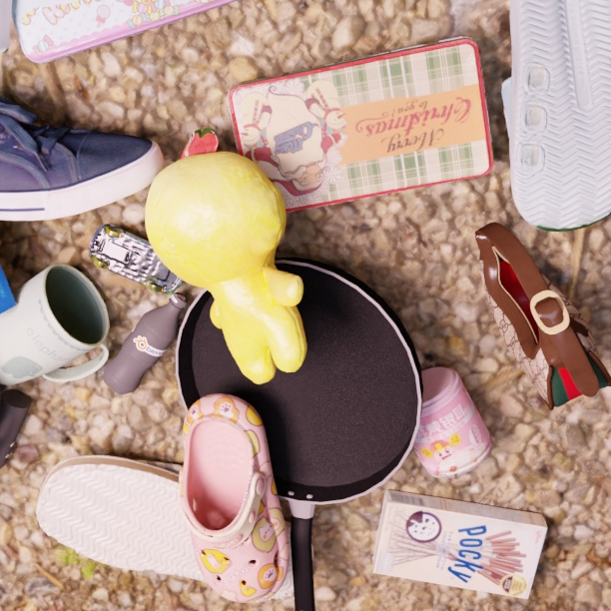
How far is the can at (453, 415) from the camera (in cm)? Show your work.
Opposite edges: (447, 367), (447, 478)
Physical size ≈ 9.8 cm
Size in pixels = 478 − 367 = 111 px
Focal length ≈ 920 px
Distance from the camera = focal length × physical size / size in pixels = 920 × 9.8 / 111 = 81.2 cm
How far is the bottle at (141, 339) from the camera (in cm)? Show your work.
Opposite edges: (184, 296), (111, 387)
Physical size ≈ 10.6 cm
Size in pixels = √((184 − 111)² + (387 − 296)²) = 117 px
Distance from the camera = focal length × physical size / size in pixels = 920 × 10.6 / 117 = 83.4 cm
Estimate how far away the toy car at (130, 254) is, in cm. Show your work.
Opposite edges: (90, 243), (182, 283)
Physical size ≈ 9.0 cm
Size in pixels = √((182 − 90)² + (283 − 243)²) = 100 px
Distance from the camera = focal length × physical size / size in pixels = 920 × 9.0 / 100 = 82.8 cm
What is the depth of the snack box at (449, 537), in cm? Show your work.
Opposite edges: (377, 527), (541, 555)
Physical size ≈ 15.8 cm
Size in pixels = √((541 − 377)² + (555 − 527)²) = 166 px
Distance from the camera = focal length × physical size / size in pixels = 920 × 15.8 / 166 = 87.6 cm
